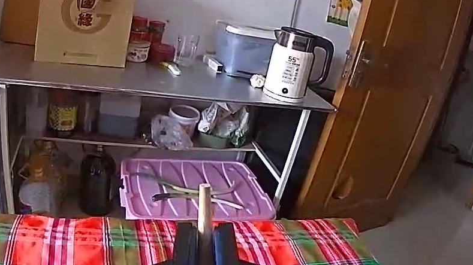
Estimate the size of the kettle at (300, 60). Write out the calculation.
Actual size ≈ 24.0 cm
Opposite edges: (292, 101), (306, 31)
Size in the image = √((306 - 292)² + (101 - 31)²) = 71 px
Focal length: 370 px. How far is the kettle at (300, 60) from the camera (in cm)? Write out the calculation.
Depth = focal length · actual size / size in the image = 370 · 24.0 / 71 = 125.1 cm
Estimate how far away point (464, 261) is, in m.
1.743
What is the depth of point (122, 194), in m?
1.285
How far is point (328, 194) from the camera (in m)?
1.542
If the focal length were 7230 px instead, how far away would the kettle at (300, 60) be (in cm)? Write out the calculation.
Depth = focal length · actual size / size in the image = 7230 · 24.0 / 71 = 2443.9 cm
